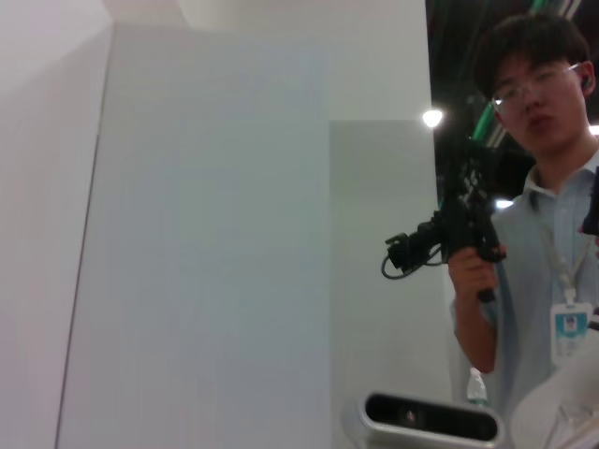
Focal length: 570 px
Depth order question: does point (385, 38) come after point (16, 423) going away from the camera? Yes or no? Yes.
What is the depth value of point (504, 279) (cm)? 115.0
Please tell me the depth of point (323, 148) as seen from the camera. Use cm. 93.1
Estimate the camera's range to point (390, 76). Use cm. 195.6
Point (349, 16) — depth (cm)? 204.7
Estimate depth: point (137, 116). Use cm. 92.6
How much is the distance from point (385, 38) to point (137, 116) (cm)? 131.9
